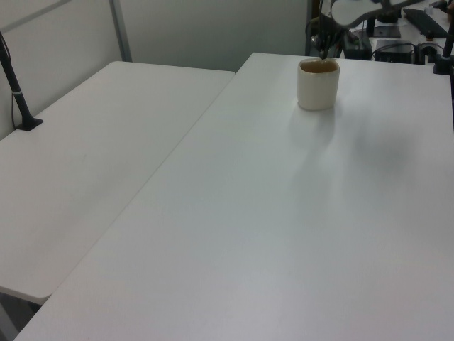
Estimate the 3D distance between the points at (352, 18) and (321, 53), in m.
0.31
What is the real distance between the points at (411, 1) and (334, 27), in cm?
31.2
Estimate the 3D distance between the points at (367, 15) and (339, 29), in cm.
23.3
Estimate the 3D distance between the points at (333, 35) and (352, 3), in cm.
27.2
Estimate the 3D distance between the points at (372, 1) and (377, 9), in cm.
2.1
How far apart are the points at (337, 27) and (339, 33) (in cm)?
8.8
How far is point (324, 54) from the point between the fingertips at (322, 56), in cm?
2.3
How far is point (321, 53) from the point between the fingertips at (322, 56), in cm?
2.7
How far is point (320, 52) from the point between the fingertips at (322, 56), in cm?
2.8
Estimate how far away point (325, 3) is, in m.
1.20
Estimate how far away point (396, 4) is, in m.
0.98
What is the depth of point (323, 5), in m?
1.21
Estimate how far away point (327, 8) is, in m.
1.20
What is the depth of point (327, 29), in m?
1.26
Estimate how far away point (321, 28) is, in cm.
127.4
